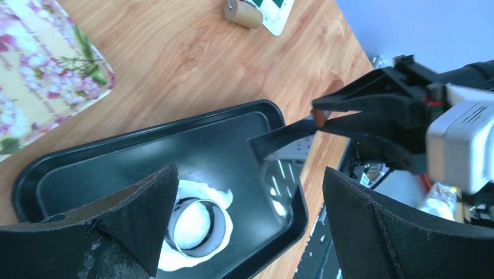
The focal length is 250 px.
Aligning the TCP with the spatula at (x=279, y=145) requires a shift to the right.
The distance from the fingertips to the flowered tray at (x=41, y=70) is 24.3 cm.
Projected onto the approach axis, the distance from the fingertips to the wooden roller at (x=243, y=13) comes to 30.1 cm.
The wooden roller at (x=243, y=13) lies to the gripper's left.
Projected onto the approach axis, the distance from the fingertips to the black tray at (x=116, y=163) comes to 7.9 cm.
The left/right displacement of the black tray at (x=116, y=163) relative to the tool tip is 15.2 cm to the left.
